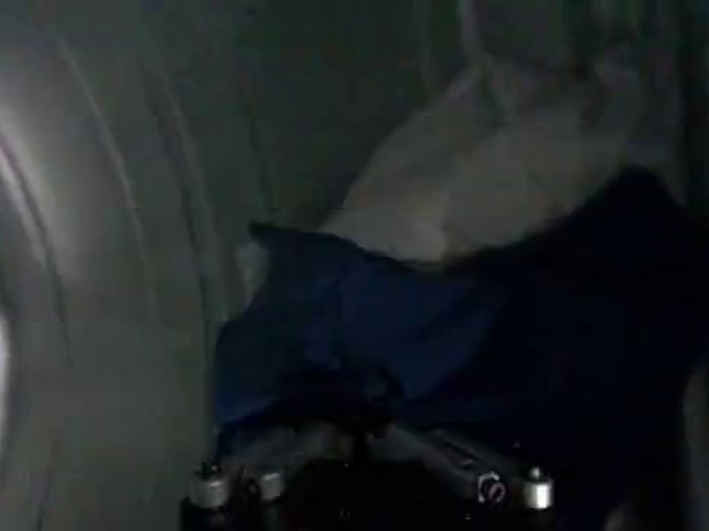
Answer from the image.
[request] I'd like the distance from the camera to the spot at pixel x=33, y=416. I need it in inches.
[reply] Around 8.2in
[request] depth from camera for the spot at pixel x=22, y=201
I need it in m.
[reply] Around 0.199m
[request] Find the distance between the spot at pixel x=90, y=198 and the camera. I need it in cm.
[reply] Around 20.4cm
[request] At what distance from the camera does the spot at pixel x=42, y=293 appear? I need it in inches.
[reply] Around 8.1in
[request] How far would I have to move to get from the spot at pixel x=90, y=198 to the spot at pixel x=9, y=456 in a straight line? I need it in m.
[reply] Around 0.124m
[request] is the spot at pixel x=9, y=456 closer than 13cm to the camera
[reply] No
